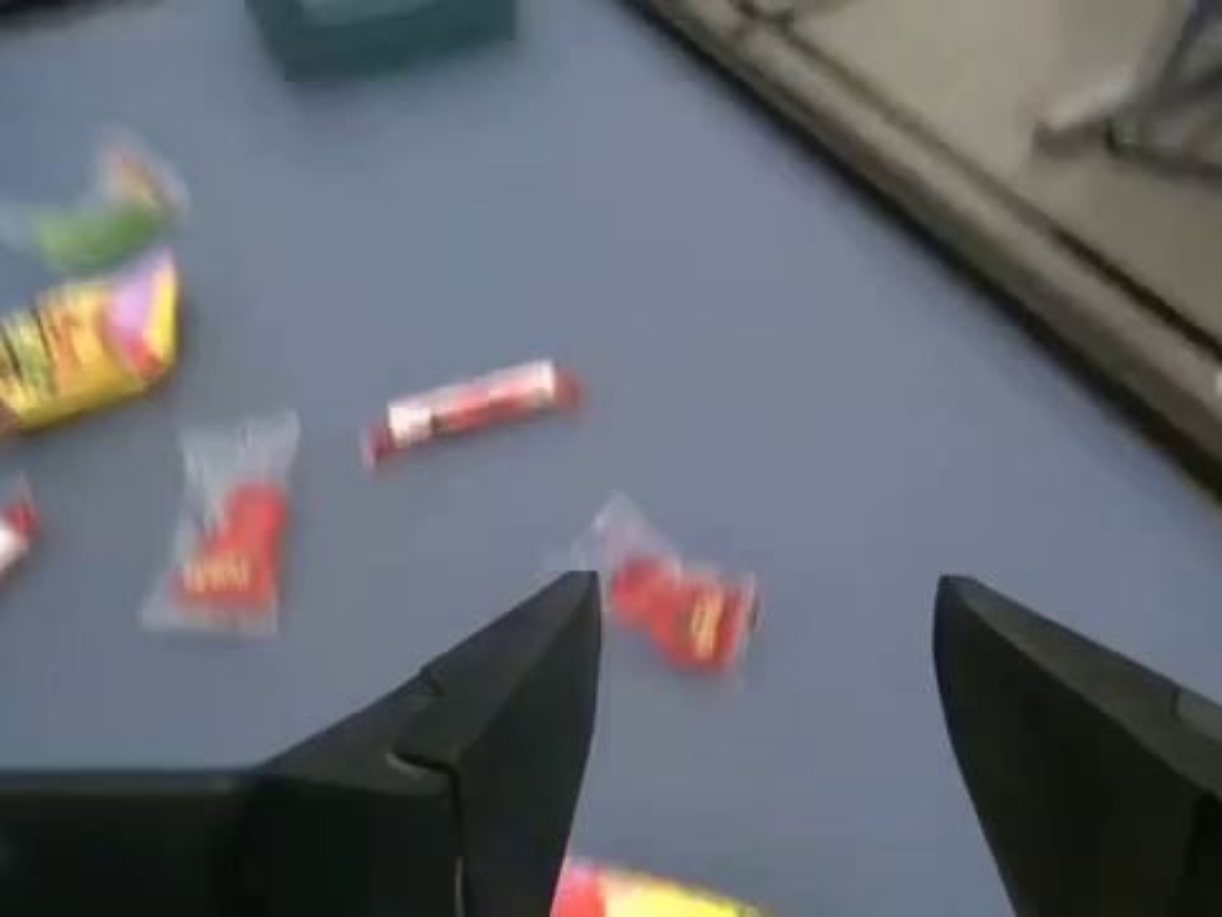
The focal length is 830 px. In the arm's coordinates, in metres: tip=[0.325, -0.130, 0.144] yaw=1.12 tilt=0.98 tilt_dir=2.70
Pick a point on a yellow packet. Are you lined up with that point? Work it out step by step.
Yellow packet: at (72, 352)
Going straight down, the gripper lands at: (739, 839)
Gap right in the image ≈ -0.241 m
Gap up in the image ≈ 0.156 m
Image right, in the arm's axes = (cos(yaw), sin(yaw)) = (cos(1.12), sin(1.12)) = (0.436, 0.900)
Image up, in the arm's axes = (-sin(yaw), cos(yaw)) = (-0.900, 0.436)
Move = gap right · image right + gap up · image up = -0.241 · (0.436, 0.900) + 0.156 · (-0.900, 0.436) = (-0.245, -0.149) m
Target = tip + move = (0.325, -0.130) + (-0.245, -0.149) = (0.080, -0.279) m
Distance to move = √((-0.245)² + (-0.149)²) = 0.287 m
Lined up (within 0.02 m)? 0.287 ≥ 0.02, so no
